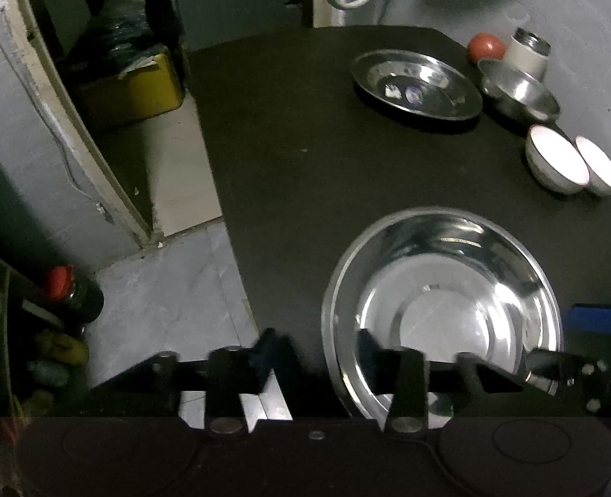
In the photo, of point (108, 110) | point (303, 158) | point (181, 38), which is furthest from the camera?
point (108, 110)

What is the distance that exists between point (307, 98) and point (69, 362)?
1.151 m

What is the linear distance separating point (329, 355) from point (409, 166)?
193 millimetres

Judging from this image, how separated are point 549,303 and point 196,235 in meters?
1.160

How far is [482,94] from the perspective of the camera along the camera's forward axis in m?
0.311

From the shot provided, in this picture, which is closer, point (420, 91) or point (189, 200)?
point (420, 91)

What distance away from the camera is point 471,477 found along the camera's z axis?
0.037 metres

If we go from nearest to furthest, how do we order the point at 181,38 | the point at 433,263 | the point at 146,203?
the point at 433,263
the point at 181,38
the point at 146,203

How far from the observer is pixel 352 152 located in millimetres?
276

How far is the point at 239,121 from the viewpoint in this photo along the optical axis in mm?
301

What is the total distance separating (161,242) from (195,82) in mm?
911

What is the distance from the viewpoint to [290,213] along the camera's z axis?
0.241 metres

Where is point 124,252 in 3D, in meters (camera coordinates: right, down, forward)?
(-0.720, 0.007, 1.073)

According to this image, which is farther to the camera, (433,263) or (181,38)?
(181,38)

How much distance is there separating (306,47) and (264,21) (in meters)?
0.750

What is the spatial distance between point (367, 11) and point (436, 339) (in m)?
0.842

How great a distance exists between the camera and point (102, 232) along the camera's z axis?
0.940 metres

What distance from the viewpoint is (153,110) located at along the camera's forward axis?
1456 millimetres

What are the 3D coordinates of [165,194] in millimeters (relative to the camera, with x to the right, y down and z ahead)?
(-614, -241, 1240)

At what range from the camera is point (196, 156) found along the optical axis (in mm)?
1345

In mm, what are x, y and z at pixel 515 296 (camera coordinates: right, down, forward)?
(148, 33, 179)

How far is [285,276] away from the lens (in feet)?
0.706

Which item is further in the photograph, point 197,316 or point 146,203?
point 146,203
